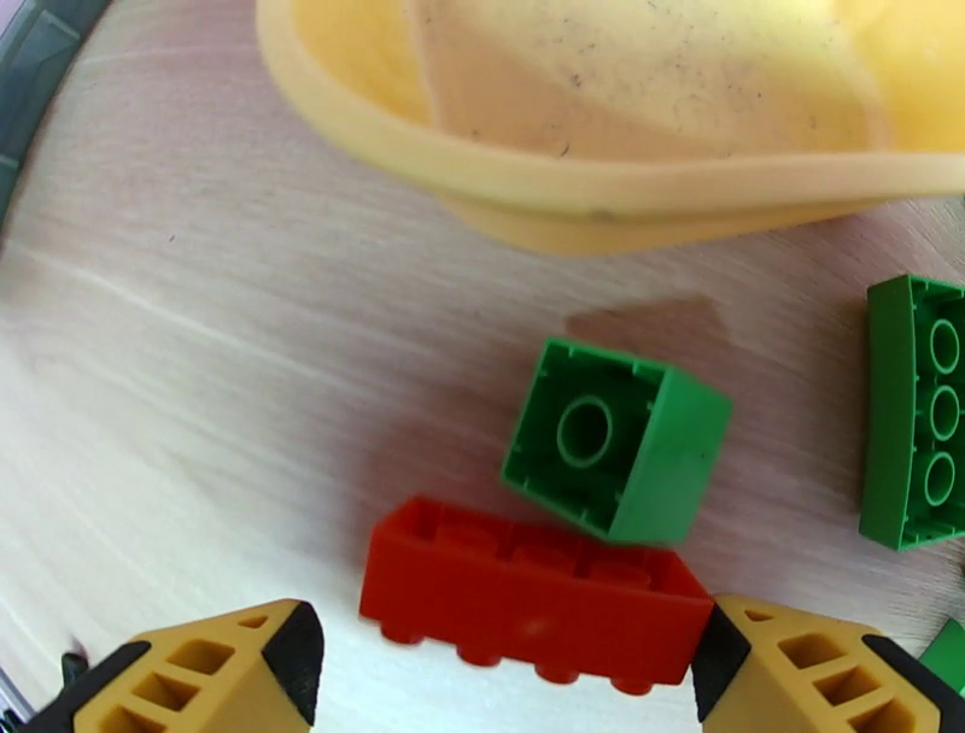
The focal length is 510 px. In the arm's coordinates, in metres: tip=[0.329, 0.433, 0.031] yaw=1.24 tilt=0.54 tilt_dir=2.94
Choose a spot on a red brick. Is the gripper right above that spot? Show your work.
Red brick: pixel (532, 597)
Going straight down, the gripper lands at: (508, 632)
Error right in the image ~ 0.005 m
Error up in the image ~ 0.011 m
Image right, in the arm's axes = (cos(yaw), sin(yaw)) = (cos(1.24), sin(1.24)) = (0.325, 0.946)
Image up, in the arm's axes = (-sin(yaw), cos(yaw)) = (-0.946, 0.325)
Move = error right * image right + error up * image up = 0.005 * (0.325, 0.946) + 0.011 * (-0.946, 0.325) = (-0.009, 0.008) m
Target = tip + move = (0.329, 0.433) + (-0.009, 0.008) = (0.320, 0.441) m
Length of the move = sqrt((-0.009)**2 + 0.008**2) = 0.012 m
Lined up (within 0.02 m)? 0.012 < 0.02, so yes
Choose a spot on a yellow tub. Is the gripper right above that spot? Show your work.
Yellow tub: pixel (580, 192)
Going straight down, the gripper lands at: (508, 632)
Error right in the image ~ 0.010 m
Error up in the image ~ 0.065 m
Image right, in the arm's axes = (cos(yaw), sin(yaw)) = (cos(1.24), sin(1.24)) = (0.325, 0.946)
Image up, in the arm's axes = (-sin(yaw), cos(yaw)) = (-0.946, 0.325)
Move = error right * image right + error up * image up = 0.010 * (0.325, 0.946) + 0.065 * (-0.946, 0.325) = (-0.058, 0.031) m
Target = tip + move = (0.329, 0.433) + (-0.058, 0.031) = (0.271, 0.464) m
Length of the move = sqrt((-0.058)**2 + 0.031**2) = 0.066 m
Lined up (within 0.02 m)? 0.066 >= 0.02, so no
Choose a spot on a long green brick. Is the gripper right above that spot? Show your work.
Long green brick: pixel (917, 410)
Going straight down, the gripper lands at: (508, 632)
Error right in the image ~ 0.096 m
Error up in the image ~ 0.040 m
Image right, in the arm's axes = (cos(yaw), sin(yaw)) = (cos(1.24), sin(1.24)) = (0.325, 0.946)
Image up, in the arm's axes = (-sin(yaw), cos(yaw)) = (-0.946, 0.325)
Move = error right * image right + error up * image up = 0.096 * (0.325, 0.946) + 0.040 * (-0.946, 0.325) = (-0.007, 0.104) m
Target = tip + move = (0.329, 0.433) + (-0.007, 0.104) = (0.322, 0.537) m
Length of the move = sqrt((-0.007)**2 + 0.104**2) = 0.104 m
Lined up (within 0.02 m)? 0.104 >= 0.02, so no
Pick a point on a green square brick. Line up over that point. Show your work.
Green square brick: pixel (615, 440)
Going straight down, the gripper lands at: (508, 632)
Error right in the image ~ 0.019 m
Error up in the image ~ 0.038 m
Image right, in the arm's axes = (cos(yaw), sin(yaw)) = (cos(1.24), sin(1.24)) = (0.325, 0.946)
Image up, in the arm's axes = (-sin(yaw), cos(yaw)) = (-0.946, 0.325)
Move = error right * image right + error up * image up = 0.019 * (0.325, 0.946) + 0.038 * (-0.946, 0.325) = (-0.030, 0.030) m
Target = tip + move = (0.329, 0.433) + (-0.030, 0.030) = (0.299, 0.463) m
Length of the move = sqrt((-0.030)**2 + 0.030**2) = 0.042 m
Lined up already (within 0.02 m)? 0.042 >= 0.02, so no
